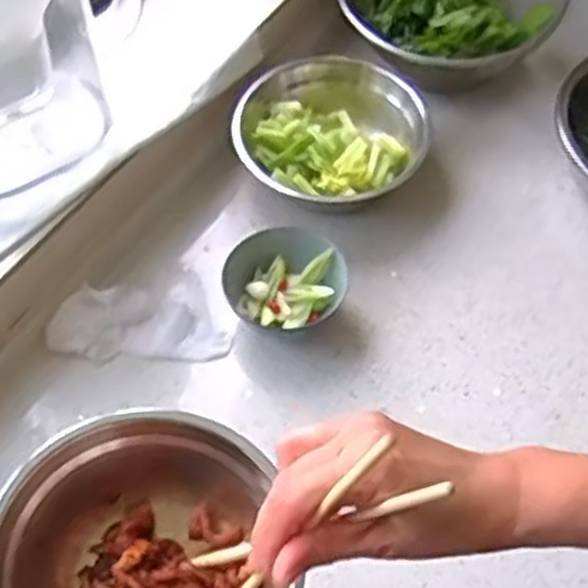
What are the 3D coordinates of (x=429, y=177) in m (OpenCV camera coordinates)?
(0.144, -0.121, 0.922)

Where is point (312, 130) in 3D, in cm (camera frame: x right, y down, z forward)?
(1.9, -16.4, 90.4)

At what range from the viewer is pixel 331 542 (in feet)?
1.237

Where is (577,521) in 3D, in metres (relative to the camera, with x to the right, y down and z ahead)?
(0.132, 0.105, 0.384)

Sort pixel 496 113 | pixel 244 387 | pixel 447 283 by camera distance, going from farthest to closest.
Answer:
pixel 496 113 → pixel 447 283 → pixel 244 387

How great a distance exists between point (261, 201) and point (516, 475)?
53.0cm

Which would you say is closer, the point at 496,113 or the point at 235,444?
the point at 235,444

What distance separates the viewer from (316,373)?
0.775 meters

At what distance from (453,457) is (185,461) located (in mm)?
190

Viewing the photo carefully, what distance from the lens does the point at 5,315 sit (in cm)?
78.4

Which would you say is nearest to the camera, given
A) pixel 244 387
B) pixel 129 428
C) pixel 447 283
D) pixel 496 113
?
pixel 129 428

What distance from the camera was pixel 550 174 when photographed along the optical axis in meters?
0.931

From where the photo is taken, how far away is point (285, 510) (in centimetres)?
37.2

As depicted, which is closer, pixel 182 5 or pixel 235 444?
pixel 235 444

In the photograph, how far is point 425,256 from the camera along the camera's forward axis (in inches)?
34.75

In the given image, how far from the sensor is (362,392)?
773mm

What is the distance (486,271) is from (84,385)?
0.407 meters

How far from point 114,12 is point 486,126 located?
41.4cm

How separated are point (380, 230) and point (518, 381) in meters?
0.212

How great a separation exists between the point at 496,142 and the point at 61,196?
46.1cm

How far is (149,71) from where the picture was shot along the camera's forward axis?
34.98 inches

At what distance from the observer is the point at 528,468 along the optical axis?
394 millimetres

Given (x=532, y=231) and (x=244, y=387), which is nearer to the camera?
(x=244, y=387)
